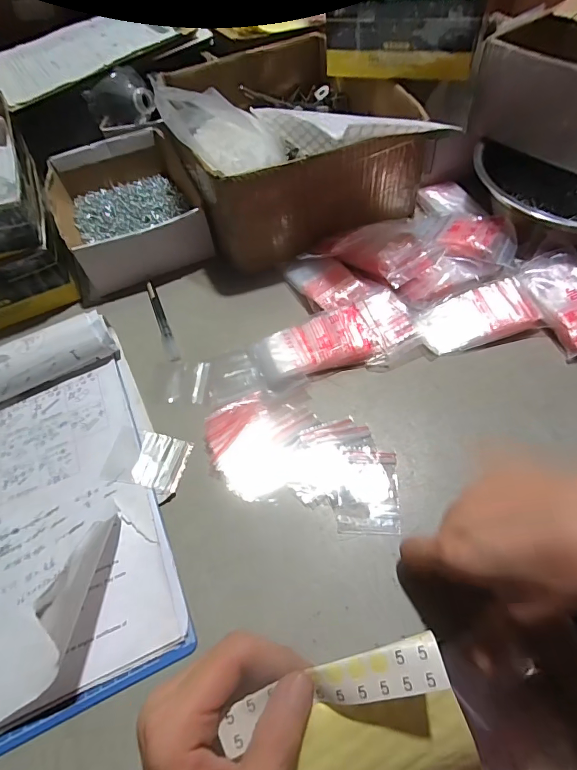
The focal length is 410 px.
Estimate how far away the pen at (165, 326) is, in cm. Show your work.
Opposite edges: (147, 282), (176, 361)
True size across the line of sight ≈ 9.6 cm
Size in pixels = sqrt((176 - 147)^2 + (361 - 282)^2) = 84 px
Distance from the camera = focal length * true size / size in pixels = 410 * 9.6 / 84 = 46.9 cm
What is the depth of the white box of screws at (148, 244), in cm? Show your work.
Opposite edges: (102, 140), (154, 280)
True size across the line of sight ≈ 20.5 cm
Size in pixels = sqrt((154 - 102)^2 + (280 - 140)^2) = 149 px
Distance from the camera = focal length * true size / size in pixels = 410 * 20.5 / 149 = 56.4 cm
